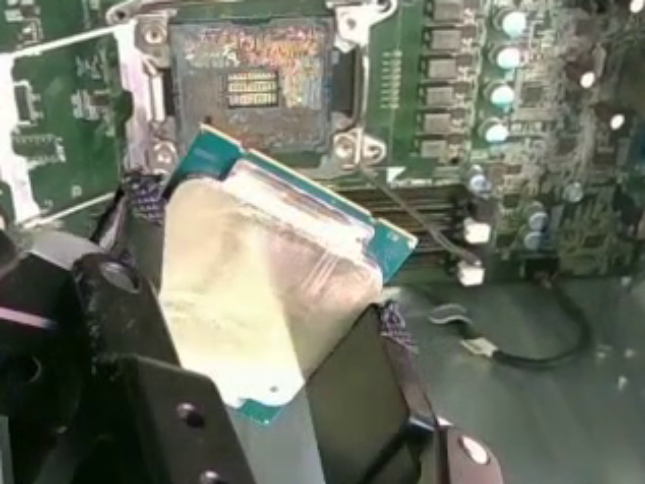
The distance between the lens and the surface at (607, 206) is three hundred fifty-three millimetres.
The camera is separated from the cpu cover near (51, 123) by three hundred seven millimetres.
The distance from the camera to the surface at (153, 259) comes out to one hundred twenty-seven millimetres.
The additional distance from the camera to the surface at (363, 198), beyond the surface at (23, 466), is two hundred thirty-seven millimetres.
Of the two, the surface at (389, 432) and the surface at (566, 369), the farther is the surface at (566, 369).
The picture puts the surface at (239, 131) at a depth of three hundred fourteen millimetres.
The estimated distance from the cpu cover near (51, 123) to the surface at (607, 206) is two hundred twenty-six millimetres.
